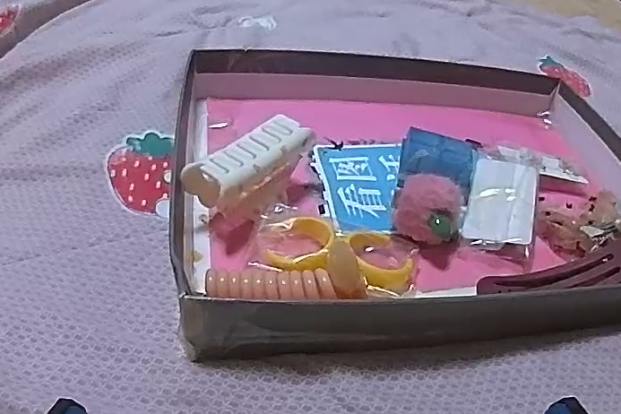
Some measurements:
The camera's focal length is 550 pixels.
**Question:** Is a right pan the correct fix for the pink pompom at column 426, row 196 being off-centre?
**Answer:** yes

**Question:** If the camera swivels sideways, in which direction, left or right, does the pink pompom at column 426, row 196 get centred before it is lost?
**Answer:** right

